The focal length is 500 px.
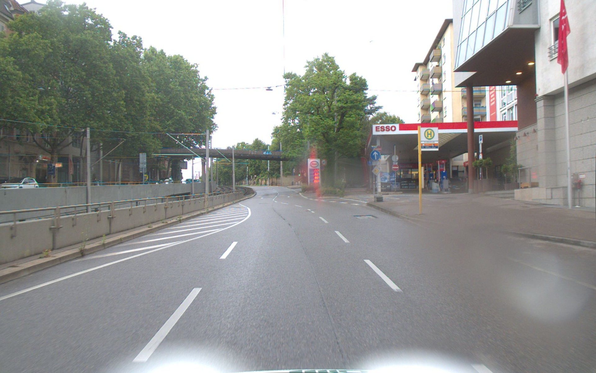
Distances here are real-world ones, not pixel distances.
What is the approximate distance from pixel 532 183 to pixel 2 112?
44.5 meters

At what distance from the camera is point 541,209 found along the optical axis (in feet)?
57.7

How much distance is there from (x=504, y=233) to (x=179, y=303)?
1051 centimetres

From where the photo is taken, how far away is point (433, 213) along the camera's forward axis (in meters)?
19.6

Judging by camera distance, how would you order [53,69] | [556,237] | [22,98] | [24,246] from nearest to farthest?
1. [24,246]
2. [556,237]
3. [22,98]
4. [53,69]

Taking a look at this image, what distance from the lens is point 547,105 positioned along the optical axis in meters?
21.2

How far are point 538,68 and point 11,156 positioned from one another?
45.7 m

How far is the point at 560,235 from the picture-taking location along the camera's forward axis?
12488mm

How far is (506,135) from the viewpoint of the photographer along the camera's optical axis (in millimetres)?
53017

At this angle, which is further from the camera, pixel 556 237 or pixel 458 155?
pixel 458 155

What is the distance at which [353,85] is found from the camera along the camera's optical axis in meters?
47.4

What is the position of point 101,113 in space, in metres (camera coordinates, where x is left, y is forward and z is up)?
(21.22, 52.92, 6.98)

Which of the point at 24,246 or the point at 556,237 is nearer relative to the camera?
the point at 24,246

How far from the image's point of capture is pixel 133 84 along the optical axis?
61.9m

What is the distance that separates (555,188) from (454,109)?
57.7m

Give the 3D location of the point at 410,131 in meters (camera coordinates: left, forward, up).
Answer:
(-10.29, 47.90, 4.78)

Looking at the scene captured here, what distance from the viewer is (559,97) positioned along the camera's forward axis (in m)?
20.9

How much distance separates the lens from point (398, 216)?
2037 cm

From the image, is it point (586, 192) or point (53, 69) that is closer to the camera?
point (586, 192)

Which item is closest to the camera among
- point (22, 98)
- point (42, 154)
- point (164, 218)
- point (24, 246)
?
point (24, 246)

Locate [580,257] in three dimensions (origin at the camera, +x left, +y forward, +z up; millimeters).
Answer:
(-5585, 10069, -1410)

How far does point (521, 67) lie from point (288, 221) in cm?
1683

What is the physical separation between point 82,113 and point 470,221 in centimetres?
4680
